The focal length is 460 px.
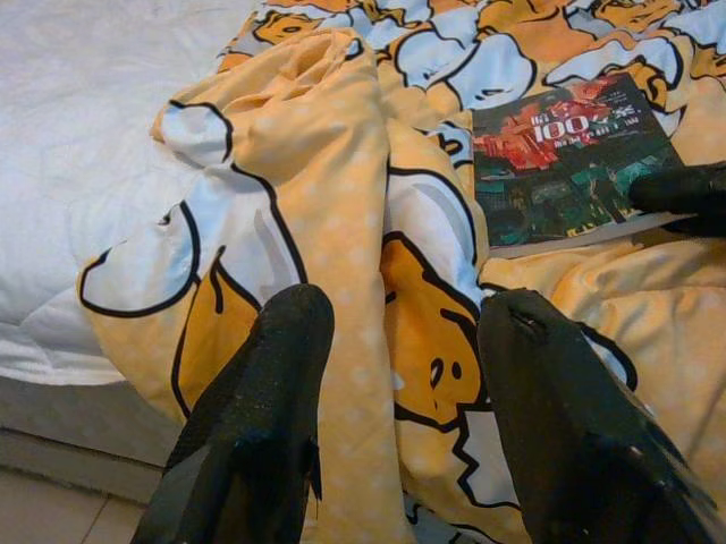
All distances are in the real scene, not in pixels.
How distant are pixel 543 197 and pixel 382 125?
0.128m

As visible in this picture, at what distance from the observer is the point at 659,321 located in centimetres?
26.1

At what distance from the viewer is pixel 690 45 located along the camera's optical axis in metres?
0.456

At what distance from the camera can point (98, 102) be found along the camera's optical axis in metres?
0.562

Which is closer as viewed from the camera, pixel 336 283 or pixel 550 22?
pixel 336 283

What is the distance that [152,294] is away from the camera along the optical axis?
33.8 centimetres

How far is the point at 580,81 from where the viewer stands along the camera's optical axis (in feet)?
1.486

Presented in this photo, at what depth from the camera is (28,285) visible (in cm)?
39.1

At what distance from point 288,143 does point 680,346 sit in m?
0.273

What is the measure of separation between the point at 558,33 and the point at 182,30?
54.8 centimetres

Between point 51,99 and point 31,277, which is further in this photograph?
point 51,99

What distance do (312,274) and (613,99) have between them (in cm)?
29.2

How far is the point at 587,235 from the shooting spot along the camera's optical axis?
0.968 feet

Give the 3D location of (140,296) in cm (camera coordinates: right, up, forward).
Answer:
(-16.5, -1.6, 33.9)

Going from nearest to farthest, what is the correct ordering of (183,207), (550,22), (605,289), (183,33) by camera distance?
(605,289) → (183,207) → (550,22) → (183,33)

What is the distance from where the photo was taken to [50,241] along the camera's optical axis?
404 millimetres

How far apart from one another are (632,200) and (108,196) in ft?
1.411

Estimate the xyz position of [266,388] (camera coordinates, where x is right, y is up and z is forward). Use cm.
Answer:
(-1.5, -1.7, 6.8)

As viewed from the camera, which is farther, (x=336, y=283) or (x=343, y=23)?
(x=343, y=23)

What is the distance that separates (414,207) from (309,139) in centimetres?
9.1

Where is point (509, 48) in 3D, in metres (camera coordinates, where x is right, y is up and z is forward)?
(0.162, 0.255, 0.517)

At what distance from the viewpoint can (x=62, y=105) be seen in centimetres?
56.6

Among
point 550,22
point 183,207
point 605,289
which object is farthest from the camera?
point 550,22
